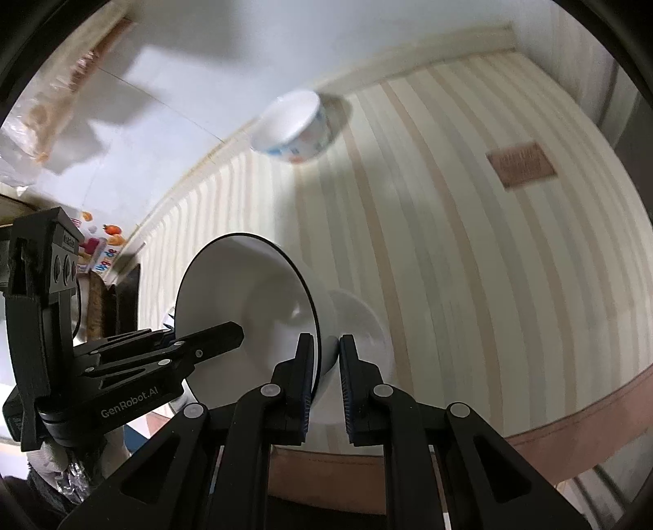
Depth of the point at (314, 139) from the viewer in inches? about 10.5 inches
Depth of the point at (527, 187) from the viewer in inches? about 6.5 inches
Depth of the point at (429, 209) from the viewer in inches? about 8.4 inches
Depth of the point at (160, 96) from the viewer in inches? about 9.3 inches
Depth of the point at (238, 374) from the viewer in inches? about 5.9 inches
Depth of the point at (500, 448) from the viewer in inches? about 1.7 inches
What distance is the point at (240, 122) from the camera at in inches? about 13.2 inches
